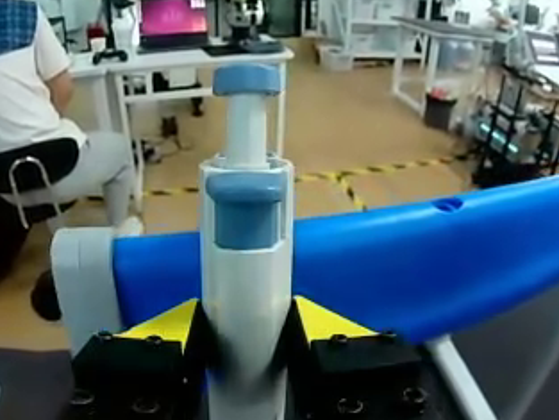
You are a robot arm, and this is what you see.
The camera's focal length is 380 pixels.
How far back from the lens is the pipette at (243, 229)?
~3.4 in

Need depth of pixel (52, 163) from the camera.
~33.8 in

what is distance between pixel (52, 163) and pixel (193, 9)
~47.2 in

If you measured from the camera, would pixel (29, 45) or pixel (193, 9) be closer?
Pixel (29, 45)

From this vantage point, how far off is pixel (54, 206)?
~38.1 in

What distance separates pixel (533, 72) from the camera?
~63.1 in

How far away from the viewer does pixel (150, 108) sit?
~114.4 in

